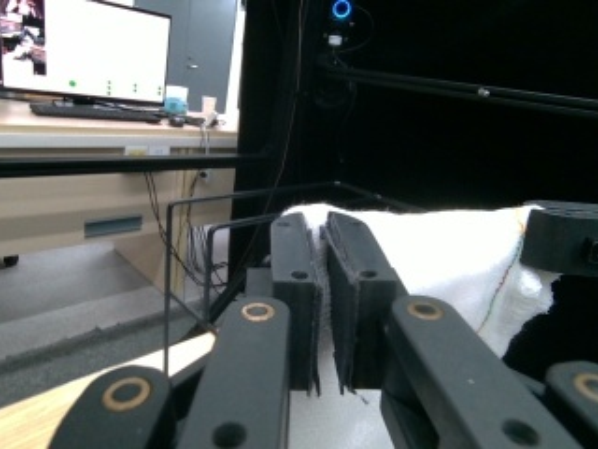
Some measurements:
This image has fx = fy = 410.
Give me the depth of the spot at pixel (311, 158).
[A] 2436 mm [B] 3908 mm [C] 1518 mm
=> C
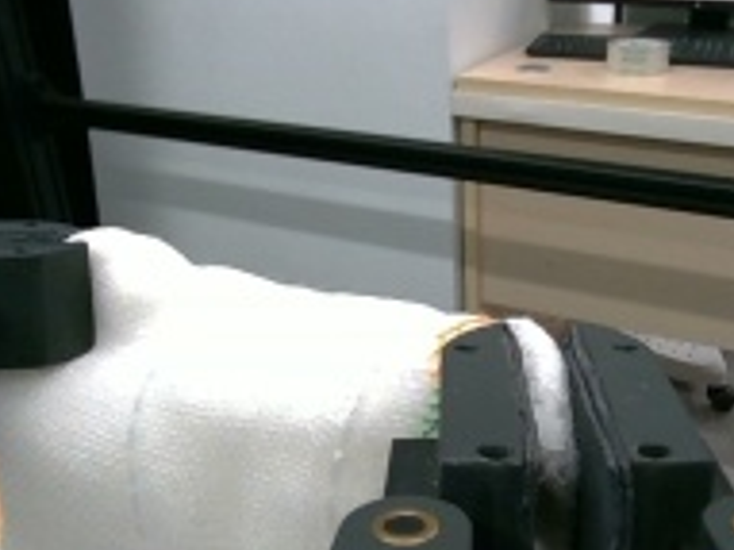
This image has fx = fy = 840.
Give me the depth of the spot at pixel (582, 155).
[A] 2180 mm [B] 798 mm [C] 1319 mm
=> C
